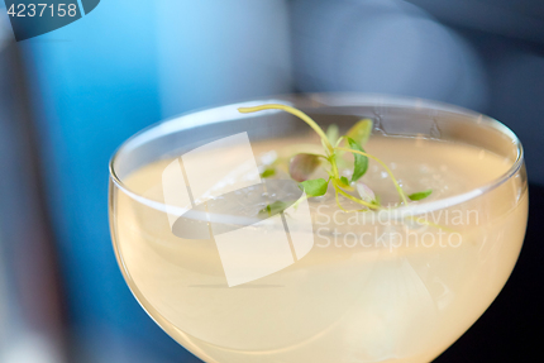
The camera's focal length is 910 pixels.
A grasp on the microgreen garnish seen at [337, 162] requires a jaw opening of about 1.2 inches.
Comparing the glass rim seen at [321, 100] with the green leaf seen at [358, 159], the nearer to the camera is the green leaf.
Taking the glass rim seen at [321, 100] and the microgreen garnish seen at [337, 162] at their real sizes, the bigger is the glass rim.
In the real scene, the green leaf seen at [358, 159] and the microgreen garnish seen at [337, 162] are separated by 0.5 inches, point to point.
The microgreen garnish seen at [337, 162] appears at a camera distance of 8.1 inches.
